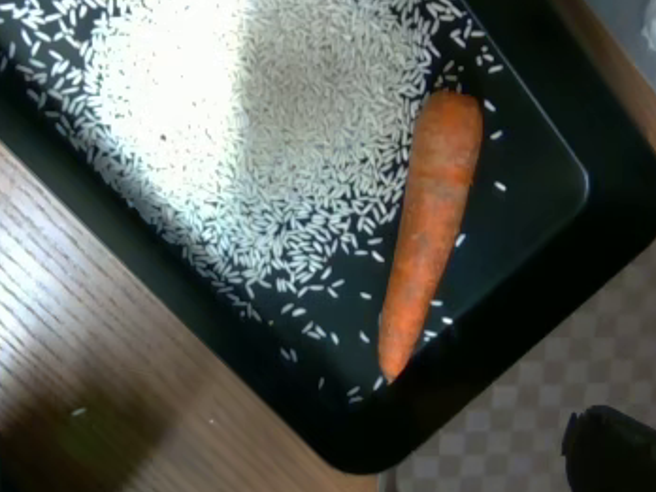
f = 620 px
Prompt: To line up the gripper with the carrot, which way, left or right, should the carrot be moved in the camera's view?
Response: left

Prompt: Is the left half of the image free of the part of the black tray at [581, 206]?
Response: yes

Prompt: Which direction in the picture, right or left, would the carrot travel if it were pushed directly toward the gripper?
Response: left

